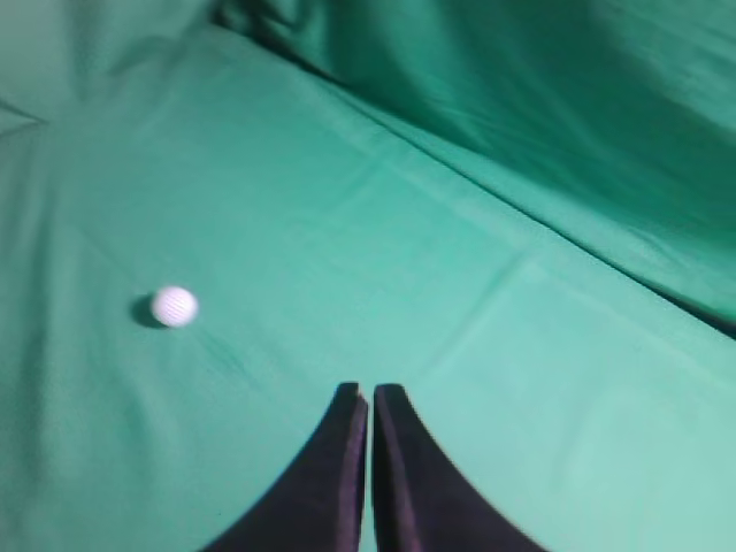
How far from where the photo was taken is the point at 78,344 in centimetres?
59.3

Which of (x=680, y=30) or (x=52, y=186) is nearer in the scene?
(x=680, y=30)

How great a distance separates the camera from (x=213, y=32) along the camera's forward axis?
0.898 metres

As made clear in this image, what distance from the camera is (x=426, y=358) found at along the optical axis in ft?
1.945

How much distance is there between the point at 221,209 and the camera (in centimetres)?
69.8

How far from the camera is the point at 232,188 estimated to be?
71.9 cm

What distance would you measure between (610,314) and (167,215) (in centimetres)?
53.0

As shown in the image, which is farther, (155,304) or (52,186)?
(52,186)

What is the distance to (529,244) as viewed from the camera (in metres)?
0.678

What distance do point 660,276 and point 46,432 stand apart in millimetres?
655

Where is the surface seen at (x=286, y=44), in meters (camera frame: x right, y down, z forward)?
(-0.126, -0.317, 0.851)

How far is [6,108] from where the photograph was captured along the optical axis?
2.361 ft

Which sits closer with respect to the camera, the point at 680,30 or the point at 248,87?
the point at 680,30

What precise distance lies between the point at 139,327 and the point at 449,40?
472 mm

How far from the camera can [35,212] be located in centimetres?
69.0

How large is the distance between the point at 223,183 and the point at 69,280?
210 millimetres

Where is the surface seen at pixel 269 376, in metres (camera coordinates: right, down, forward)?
(-0.103, 0.124, 0.577)

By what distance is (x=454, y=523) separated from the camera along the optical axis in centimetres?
6.9

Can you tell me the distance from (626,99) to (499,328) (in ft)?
0.864

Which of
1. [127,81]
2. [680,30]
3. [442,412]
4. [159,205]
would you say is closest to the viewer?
[680,30]

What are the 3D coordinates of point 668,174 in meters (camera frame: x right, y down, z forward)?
(0.304, -0.083, 0.580)

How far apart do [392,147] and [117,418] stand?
463 mm

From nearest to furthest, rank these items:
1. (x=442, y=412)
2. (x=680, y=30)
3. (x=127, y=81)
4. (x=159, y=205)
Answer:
(x=680, y=30)
(x=442, y=412)
(x=159, y=205)
(x=127, y=81)
